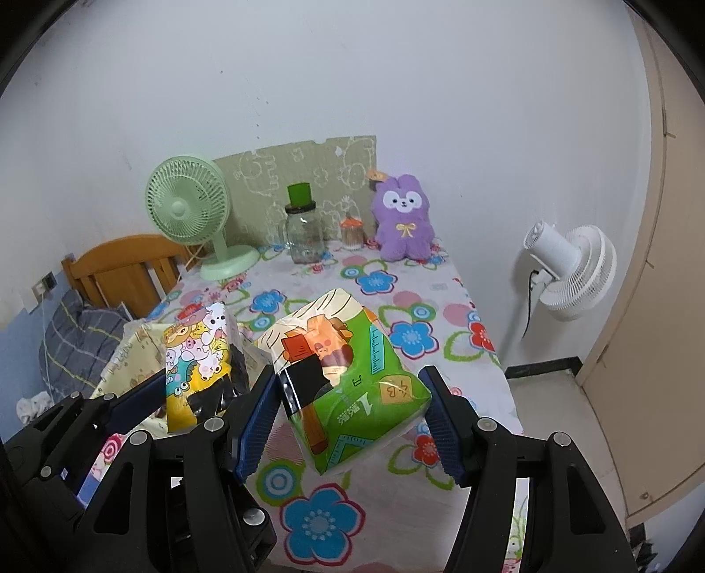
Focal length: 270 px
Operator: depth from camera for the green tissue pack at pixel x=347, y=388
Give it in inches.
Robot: 4in.
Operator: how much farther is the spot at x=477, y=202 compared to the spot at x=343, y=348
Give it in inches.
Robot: 22in.
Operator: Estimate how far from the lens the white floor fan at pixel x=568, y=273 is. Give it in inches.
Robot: 21in.
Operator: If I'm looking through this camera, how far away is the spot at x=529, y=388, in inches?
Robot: 42in.
